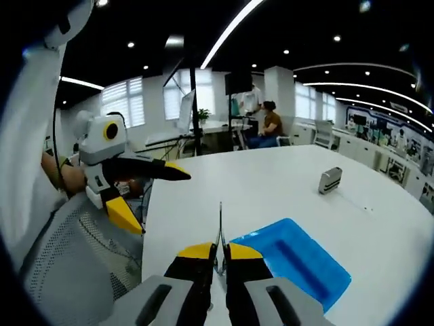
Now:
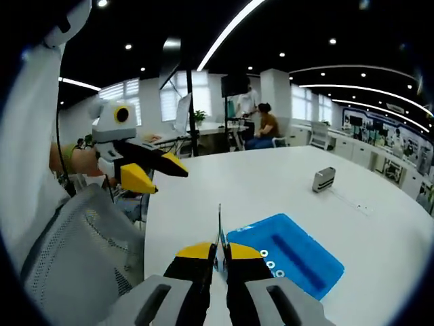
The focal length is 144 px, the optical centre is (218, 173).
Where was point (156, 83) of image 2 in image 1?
[160, 81]
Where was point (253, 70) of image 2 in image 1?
[257, 68]
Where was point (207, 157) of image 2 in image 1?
[210, 156]
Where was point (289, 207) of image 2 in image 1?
[294, 210]
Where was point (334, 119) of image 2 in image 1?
[338, 117]
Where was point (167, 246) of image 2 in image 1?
[166, 251]
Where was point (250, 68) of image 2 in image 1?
[254, 65]
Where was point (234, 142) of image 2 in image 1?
[238, 141]
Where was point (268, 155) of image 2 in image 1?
[272, 155]
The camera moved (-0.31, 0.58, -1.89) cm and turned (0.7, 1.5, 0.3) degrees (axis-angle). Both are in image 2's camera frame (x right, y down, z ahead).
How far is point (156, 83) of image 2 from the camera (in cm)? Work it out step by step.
Same point in image 1: (160, 81)
Lens distortion: too large to triangulate
Depth by eye ≈ 337.9 cm
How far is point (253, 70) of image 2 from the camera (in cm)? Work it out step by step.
Same point in image 1: (257, 68)
Lens distortion: too large to triangulate
Depth by eye ≈ 364.7 cm
